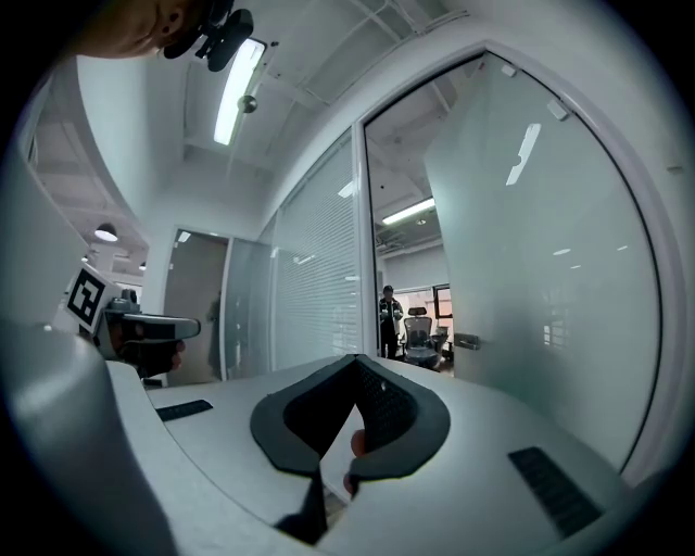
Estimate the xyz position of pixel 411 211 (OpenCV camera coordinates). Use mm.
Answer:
(1082, -1140, 2727)

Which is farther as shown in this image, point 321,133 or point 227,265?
point 227,265

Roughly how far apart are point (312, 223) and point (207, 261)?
2126mm

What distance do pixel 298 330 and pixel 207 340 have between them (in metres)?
1.960

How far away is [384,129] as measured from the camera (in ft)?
6.134

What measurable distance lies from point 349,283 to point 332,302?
5.33 inches

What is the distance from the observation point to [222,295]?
6.511ft

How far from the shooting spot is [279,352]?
116.4cm

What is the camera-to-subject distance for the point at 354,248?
2.185 ft

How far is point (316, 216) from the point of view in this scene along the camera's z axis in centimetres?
96.9

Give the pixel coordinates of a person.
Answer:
(390,316)

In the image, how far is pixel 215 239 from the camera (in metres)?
2.058

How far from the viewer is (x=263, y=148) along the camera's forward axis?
200.6 centimetres

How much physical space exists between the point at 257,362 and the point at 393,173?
3.664 metres

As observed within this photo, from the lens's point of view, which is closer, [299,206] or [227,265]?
[299,206]

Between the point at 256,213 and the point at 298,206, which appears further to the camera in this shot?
the point at 256,213

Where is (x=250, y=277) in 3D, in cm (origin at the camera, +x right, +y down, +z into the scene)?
(-153.3, 3.8, 228.8)

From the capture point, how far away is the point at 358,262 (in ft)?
2.043
